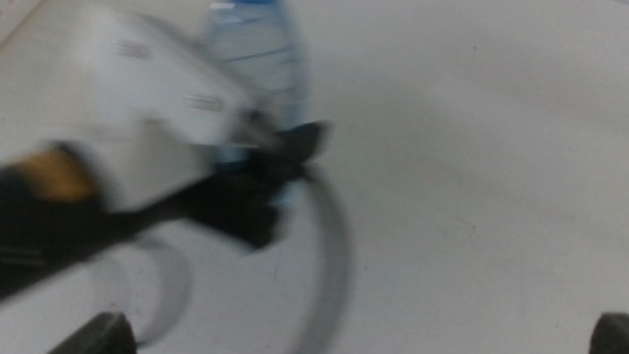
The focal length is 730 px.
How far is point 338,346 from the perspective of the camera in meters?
0.436

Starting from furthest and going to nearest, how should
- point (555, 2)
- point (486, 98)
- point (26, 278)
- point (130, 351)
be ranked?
1. point (555, 2)
2. point (486, 98)
3. point (26, 278)
4. point (130, 351)

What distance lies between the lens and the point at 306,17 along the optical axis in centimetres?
56.4

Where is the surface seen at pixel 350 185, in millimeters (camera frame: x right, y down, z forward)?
(24, 6, 488)

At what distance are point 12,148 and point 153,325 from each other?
0.180 meters

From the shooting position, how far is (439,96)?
1.691ft

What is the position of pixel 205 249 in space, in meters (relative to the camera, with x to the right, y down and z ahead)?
(-0.071, 0.047, 0.476)

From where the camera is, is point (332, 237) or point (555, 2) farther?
point (555, 2)

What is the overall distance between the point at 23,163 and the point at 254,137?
0.318ft

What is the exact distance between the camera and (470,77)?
1.710 ft

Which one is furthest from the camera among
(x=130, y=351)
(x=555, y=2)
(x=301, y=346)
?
(x=555, y=2)

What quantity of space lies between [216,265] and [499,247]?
0.585 feet

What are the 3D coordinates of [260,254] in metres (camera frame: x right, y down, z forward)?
(-0.034, 0.050, 0.470)

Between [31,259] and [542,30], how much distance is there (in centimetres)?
39.7

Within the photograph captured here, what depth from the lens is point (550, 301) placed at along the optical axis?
43.6 centimetres

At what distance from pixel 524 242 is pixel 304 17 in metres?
0.239

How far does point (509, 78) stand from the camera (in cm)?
51.7

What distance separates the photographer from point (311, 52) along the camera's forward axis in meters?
0.547

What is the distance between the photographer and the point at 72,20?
23.05 inches

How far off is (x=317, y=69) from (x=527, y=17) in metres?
0.158

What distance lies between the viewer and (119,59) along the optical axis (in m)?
0.298

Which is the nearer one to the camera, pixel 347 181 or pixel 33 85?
pixel 347 181

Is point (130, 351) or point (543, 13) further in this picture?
point (543, 13)
